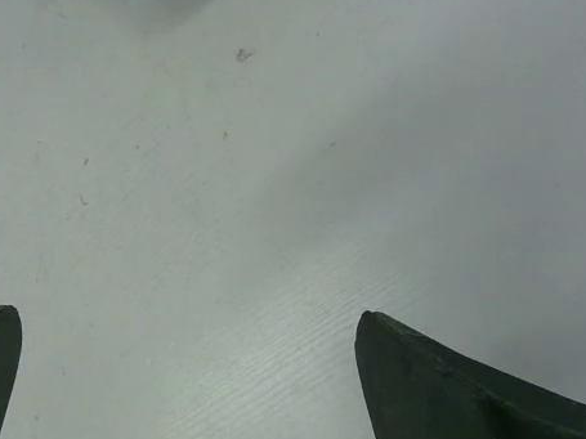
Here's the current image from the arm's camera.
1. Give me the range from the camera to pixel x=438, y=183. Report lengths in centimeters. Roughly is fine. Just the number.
30
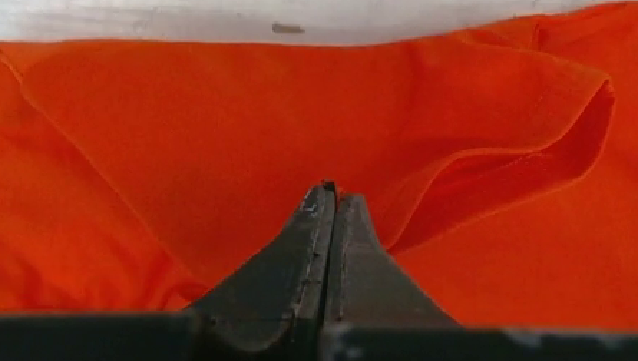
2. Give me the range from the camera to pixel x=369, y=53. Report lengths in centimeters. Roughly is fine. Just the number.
24
